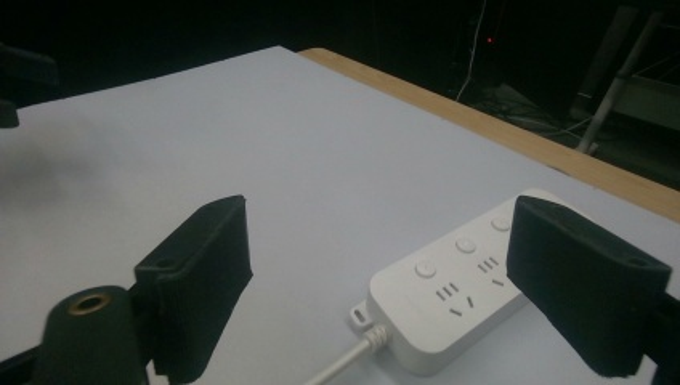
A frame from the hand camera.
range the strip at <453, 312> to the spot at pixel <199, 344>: 189 millimeters.
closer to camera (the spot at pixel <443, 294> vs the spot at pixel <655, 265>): The spot at pixel <655, 265>.
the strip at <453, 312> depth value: 222 millimeters.
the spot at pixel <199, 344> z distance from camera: 68 millimeters.
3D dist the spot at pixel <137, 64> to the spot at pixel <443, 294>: 799 millimeters.
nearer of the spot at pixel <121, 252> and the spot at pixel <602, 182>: The spot at pixel <121, 252>.
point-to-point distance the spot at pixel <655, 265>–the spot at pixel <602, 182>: 431 millimeters.
